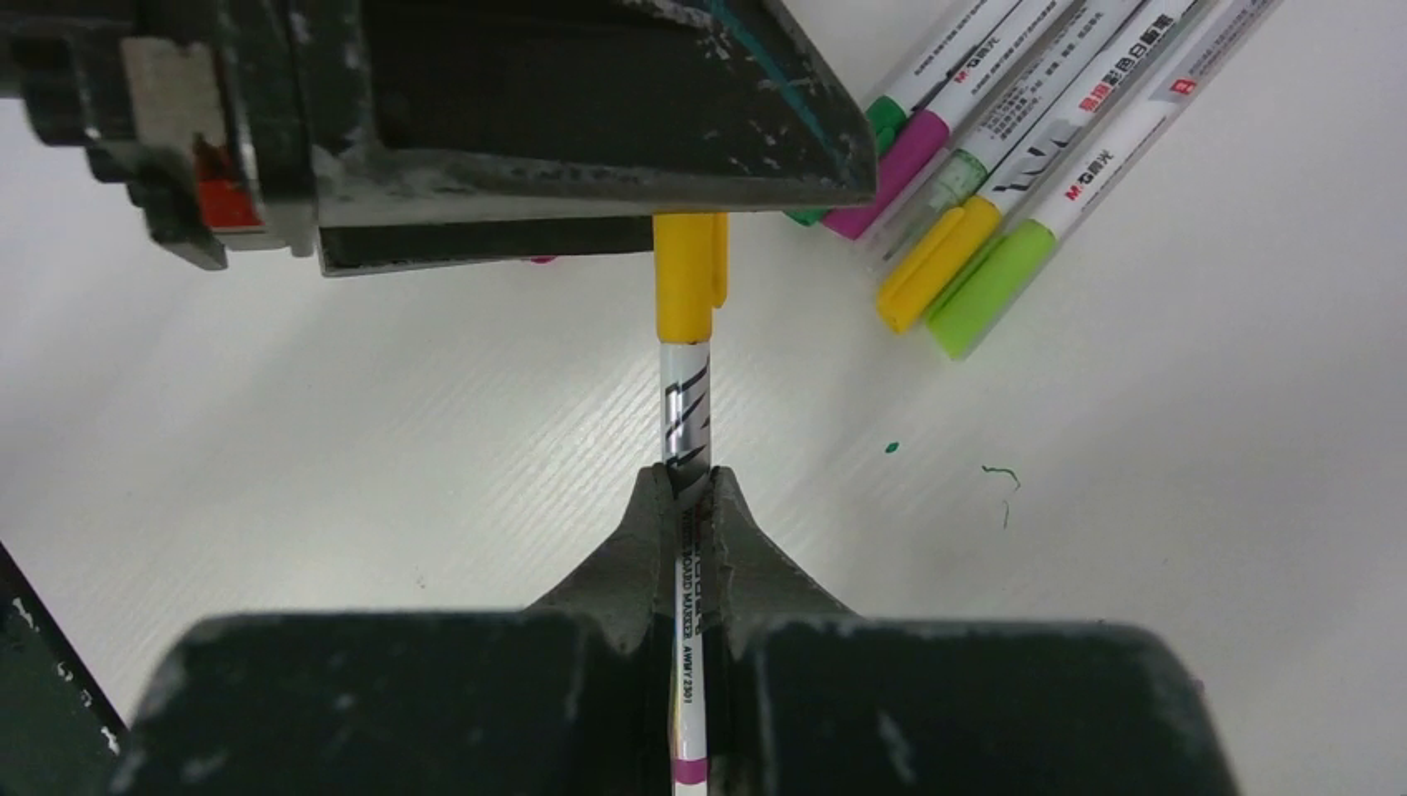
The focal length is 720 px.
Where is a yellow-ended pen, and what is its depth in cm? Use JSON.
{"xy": [691, 236], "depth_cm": 13.3}
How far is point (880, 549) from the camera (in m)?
0.21
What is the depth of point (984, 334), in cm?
19.9
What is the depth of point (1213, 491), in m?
0.18
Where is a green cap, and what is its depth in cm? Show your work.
Location: (964, 315)
Endpoints: (939, 344), (1041, 224)
Size in pixels = sqrt((1041 - 939)**2 + (344 - 224)**2) = 157 px
Physical size ~ 4.0 cm
Distance from the camera = focal length * physical size / size in pixels = 720 * 4.0 / 157 = 18.3 cm
